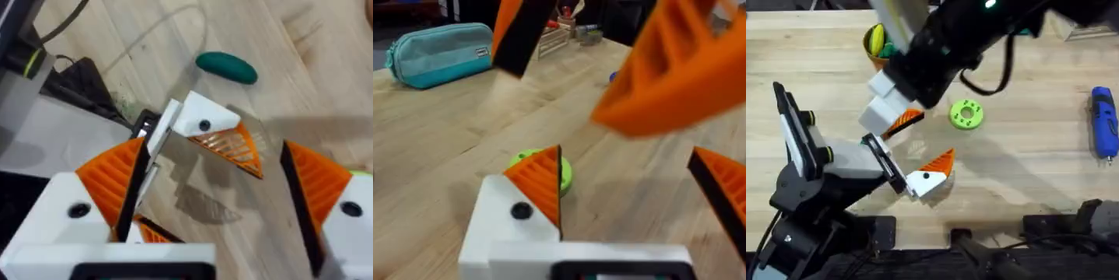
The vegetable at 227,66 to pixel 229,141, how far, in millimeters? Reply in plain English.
It comes to 159 mm.
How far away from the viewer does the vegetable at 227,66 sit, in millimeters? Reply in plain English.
The depth is 384 mm.
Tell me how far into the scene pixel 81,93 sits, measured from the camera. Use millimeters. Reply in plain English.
Pixel 81,93 sits about 479 mm away.
